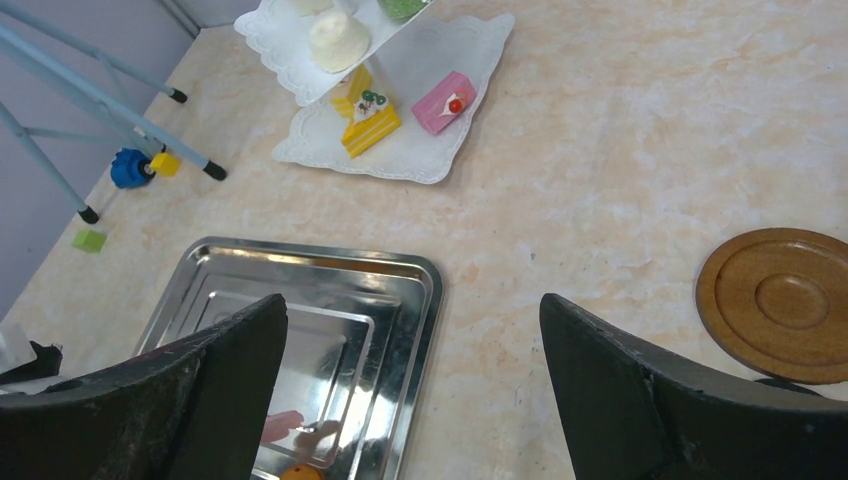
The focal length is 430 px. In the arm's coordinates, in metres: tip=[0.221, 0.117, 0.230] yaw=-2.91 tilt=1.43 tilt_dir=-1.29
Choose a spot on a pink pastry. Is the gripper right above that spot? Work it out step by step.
Pink pastry: at (449, 99)
Going straight down, the gripper lands at: (519, 415)
Gap right in the image ≈ -0.029 m
Gap up in the image ≈ 0.310 m
Image right, in the arm's axes = (cos(yaw), sin(yaw)) = (cos(-2.91), sin(-2.91)) = (-0.973, -0.230)
Image up, in the arm's axes = (-sin(yaw), cos(yaw)) = (0.230, -0.973)
Move = gap right * image right + gap up * image up = -0.029 * (-0.973, -0.230) + 0.310 * (0.230, -0.973) = (0.100, -0.295) m
Goal = tip + move = (0.221, 0.117) + (0.100, -0.295) = (0.321, -0.178) m
Distance to move = sqrt(0.100^2 + (-0.295)^2) = 0.311 m
Lined up (within 0.02 m)? 0.311 >= 0.02, so no
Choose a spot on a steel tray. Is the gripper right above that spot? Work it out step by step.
Steel tray: at (363, 295)
Going straight down, the gripper lands at: (519, 415)
Gap right in the image ≈ -0.136 m
Gap up in the image ≈ 0.119 m
Image right, in the arm's axes = (cos(yaw), sin(yaw)) = (cos(-2.91), sin(-2.91)) = (-0.973, -0.230)
Image up, in the arm's axes = (-sin(yaw), cos(yaw)) = (0.230, -0.973)
Move = gap right * image right + gap up * image up = -0.136 * (-0.973, -0.230) + 0.119 * (0.230, -0.973) = (0.160, -0.085) m
Goal = tip + move = (0.221, 0.117) + (0.160, -0.085) = (0.381, 0.032) m
Distance to move = sqrt(0.160^2 + (-0.085)^2) = 0.181 m
Lined up (within 0.02 m)? 0.181 >= 0.02, so no
